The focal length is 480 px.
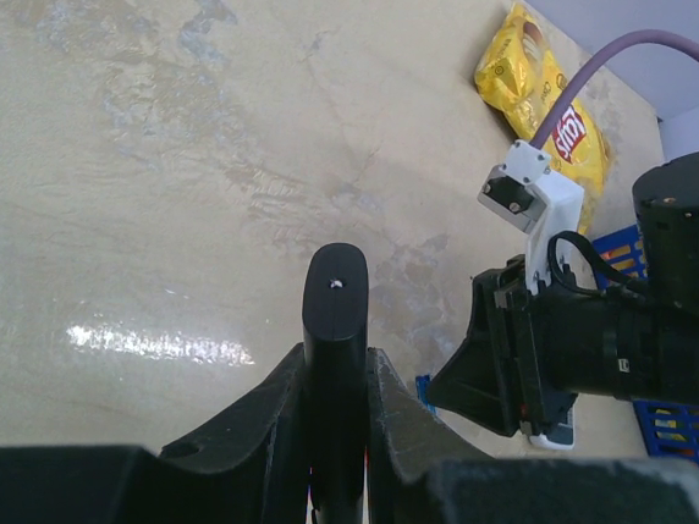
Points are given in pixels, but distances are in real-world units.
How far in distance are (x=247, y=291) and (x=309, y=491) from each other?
18.6 cm

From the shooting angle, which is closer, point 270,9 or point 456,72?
point 270,9

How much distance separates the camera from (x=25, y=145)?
24.8 cm

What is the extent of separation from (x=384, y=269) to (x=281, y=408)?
27.6 cm

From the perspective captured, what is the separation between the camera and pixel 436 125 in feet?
1.460

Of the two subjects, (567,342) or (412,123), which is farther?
(412,123)

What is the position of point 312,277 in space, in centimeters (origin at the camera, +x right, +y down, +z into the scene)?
(-0.8, 0.4, 10.9)

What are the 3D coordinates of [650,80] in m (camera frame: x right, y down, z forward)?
(0.484, -0.293, 0.749)

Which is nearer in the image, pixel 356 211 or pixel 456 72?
pixel 356 211

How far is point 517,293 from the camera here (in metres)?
0.253

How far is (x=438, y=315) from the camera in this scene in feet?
1.273

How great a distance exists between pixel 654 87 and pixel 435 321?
0.663 metres

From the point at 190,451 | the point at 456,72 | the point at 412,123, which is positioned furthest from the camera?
the point at 456,72

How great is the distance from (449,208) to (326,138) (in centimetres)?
13.1

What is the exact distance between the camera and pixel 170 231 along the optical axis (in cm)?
28.0

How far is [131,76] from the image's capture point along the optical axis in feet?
0.949

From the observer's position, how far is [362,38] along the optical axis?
415mm

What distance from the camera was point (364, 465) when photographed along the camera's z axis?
0.117m

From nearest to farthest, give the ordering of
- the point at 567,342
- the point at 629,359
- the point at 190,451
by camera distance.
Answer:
1. the point at 190,451
2. the point at 629,359
3. the point at 567,342

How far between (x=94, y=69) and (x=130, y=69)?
0.064 ft

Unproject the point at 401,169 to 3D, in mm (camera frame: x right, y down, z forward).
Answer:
(44, -78, 404)

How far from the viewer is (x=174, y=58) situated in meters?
0.308

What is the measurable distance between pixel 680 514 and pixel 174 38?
1.150ft
